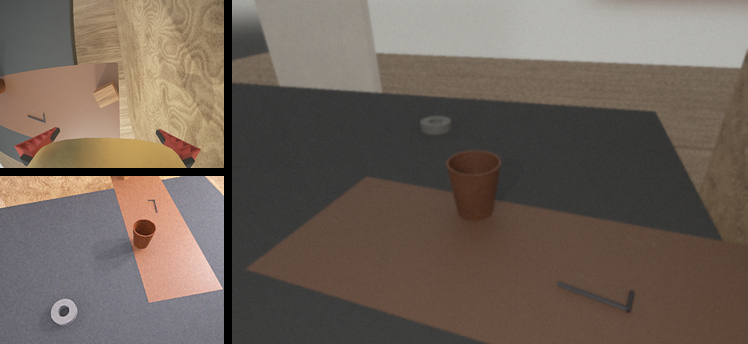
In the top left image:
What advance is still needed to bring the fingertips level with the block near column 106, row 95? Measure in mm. 113 mm
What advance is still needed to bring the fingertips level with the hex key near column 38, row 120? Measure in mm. 157 mm
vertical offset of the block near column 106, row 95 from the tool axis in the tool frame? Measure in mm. Up by 5 mm
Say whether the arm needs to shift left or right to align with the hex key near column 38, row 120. Left
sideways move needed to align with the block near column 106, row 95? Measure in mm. Left by 4 mm
